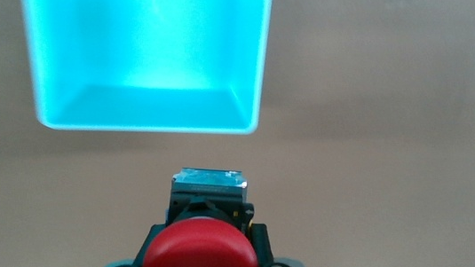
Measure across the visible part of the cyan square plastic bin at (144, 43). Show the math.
True span ≈ 14.9 cm
Opposite edges: (27, 36), (263, 57)
Span in pixels = √((263 - 27)² + (57 - 36)²) = 237 px
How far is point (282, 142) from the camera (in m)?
0.331
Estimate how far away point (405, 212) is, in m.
0.382
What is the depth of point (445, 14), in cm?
30.3
